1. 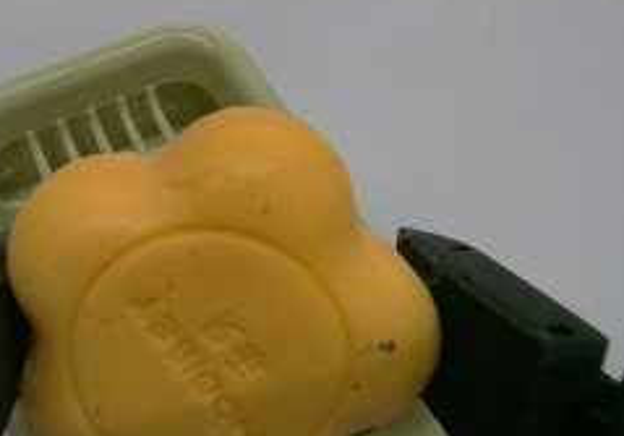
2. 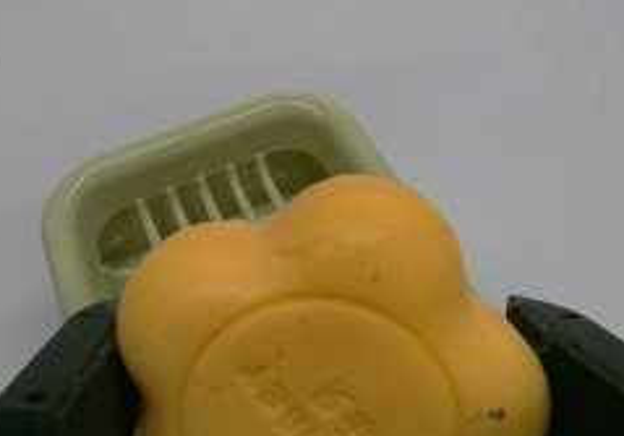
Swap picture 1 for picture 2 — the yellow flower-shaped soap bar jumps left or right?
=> right
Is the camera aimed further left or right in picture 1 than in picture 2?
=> right
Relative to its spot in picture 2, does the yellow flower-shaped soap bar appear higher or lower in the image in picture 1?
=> higher
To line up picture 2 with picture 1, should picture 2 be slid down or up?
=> up
